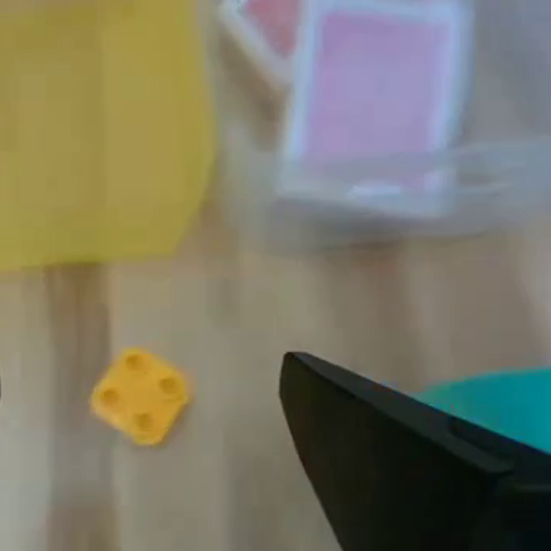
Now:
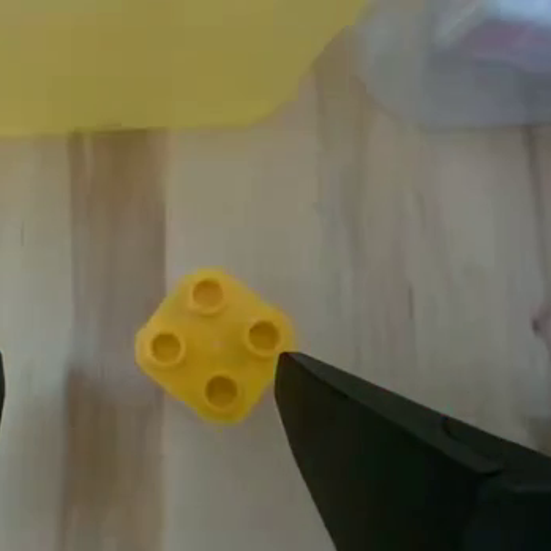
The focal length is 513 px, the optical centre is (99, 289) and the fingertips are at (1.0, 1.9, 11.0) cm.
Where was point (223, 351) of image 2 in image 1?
[144, 397]
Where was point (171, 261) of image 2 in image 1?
[114, 345]
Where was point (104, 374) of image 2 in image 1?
[72, 421]
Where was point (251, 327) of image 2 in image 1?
[161, 382]
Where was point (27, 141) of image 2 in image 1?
[16, 271]
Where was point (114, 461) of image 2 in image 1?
[81, 479]
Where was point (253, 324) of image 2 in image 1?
[161, 380]
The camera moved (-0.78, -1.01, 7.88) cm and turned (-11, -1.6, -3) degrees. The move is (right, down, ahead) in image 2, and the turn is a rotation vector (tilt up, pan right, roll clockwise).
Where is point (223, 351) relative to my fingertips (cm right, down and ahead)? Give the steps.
In image 1: (144, 397)
Lens distortion: small
Without the rotation = (144, 397) rotated by (11, 1.6, 3) degrees = (154, 300)
Shift in x = 154 - 223 = -69 px
Pixels from centre = 154 - 99 = 55 px
Depth = (focal length * move right - pixels from centre * move ahead) / shift = (513 * (-0.78) - 55 * 7.88) / (-69) = (-400.14 - 433.4) / (-69) = -833.54 / (-69) = 12.1 cm
Right of the camera = (x - centre x) * depth / focal length = (223 - 99) * 12.1 / 513 = 2.9 cm
Down from the camera = (y - centre y) * depth / focal length = (351 - 289) * 12.1 / 513 = 1.5 cm
From the fingertips = (right, down, depth) - fingertips = (2.9, 1.5, 12.1) - (1.0, 1.9, 11.0) = (1.9, -0.4, 1.1) cm
Between the fingers? maybe
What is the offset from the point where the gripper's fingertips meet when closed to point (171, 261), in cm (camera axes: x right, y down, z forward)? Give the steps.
In image 1: (114, 345)
Lens distortion: small
Without the rotation = (114, 345) rotated by (11, 1.6, 3) degrees = (128, 247)
Shift in x = 128 - 171 = -43 px
Pixels from centre = 128 - 99 = 29 px
Depth = (focal length * move right - pixels from centre * move ahead) / shift = (513 * (-0.78) - 29 * 7.88) / (-43) = (-400.14 - 228.52) / (-43) = -628.66 / (-43) = 14.6 cm
Right of the camera = (x - centre x) * depth / focal length = (171 - 99) * 14.6 / 513 = 2.0 cm
Down from the camera = (y - centre y) * depth / focal length = (261 - 289) * 14.6 / 513 = -0.8 cm
From the fingertips = (right, down, depth) - fingertips = (2.0, -0.8, 14.6) - (1.0, 1.9, 11.0) = (1.0, -2.7, 3.6) cm
Between the fingers? no
